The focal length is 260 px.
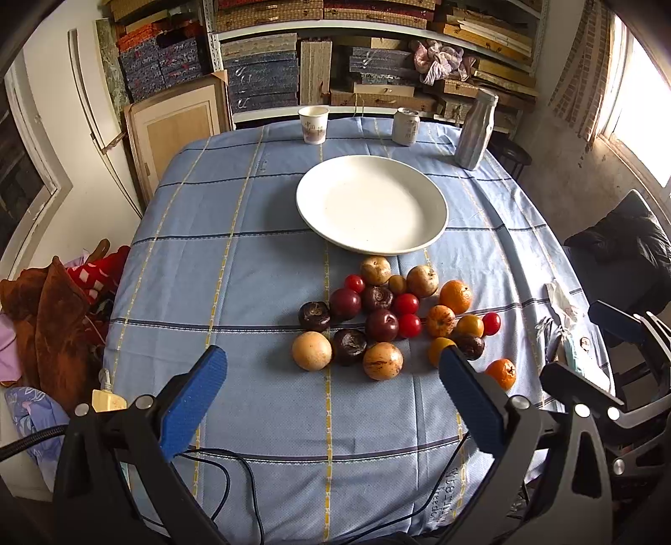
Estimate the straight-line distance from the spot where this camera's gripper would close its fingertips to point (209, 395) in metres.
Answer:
0.066

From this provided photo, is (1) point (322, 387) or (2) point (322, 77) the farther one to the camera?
(2) point (322, 77)

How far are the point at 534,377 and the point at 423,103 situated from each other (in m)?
1.505

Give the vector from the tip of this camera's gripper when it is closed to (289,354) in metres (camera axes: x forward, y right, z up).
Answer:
(0.170, -0.051, -0.059)

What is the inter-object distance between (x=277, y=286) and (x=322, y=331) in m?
0.095

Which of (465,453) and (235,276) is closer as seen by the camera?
(465,453)

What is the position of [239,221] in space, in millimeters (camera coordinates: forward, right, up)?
(420, -160, 96)

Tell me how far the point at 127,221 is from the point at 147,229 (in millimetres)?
1215

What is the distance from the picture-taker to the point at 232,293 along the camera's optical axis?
1.131ft

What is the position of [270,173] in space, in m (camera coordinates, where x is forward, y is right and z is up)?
(0.499, -0.128, 0.216)

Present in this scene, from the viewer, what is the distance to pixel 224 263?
37.1cm

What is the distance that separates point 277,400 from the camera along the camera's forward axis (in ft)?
0.882

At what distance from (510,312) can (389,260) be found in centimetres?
21.1

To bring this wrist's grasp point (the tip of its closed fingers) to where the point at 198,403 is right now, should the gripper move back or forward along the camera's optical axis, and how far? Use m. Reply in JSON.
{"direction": "back", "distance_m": 0.049}

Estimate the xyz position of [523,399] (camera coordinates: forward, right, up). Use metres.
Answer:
(0.062, 0.065, -0.042)

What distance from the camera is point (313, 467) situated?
225mm

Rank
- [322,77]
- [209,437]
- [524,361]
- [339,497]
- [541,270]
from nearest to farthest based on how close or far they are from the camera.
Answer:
[339,497]
[209,437]
[524,361]
[541,270]
[322,77]

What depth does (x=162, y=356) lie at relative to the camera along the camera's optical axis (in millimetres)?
285

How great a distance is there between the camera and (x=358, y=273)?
1.194ft

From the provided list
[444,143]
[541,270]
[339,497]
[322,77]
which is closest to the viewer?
[339,497]

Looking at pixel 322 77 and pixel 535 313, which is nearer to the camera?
pixel 535 313

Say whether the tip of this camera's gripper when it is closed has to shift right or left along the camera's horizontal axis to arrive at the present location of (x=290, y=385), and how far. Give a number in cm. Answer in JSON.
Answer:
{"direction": "left", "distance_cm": 4.8}

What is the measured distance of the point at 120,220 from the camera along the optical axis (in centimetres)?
112.4

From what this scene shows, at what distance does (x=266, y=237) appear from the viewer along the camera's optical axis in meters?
0.401

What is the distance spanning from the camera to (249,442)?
23.9cm

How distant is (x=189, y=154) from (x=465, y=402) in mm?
739

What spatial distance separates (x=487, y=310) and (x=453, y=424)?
0.570ft
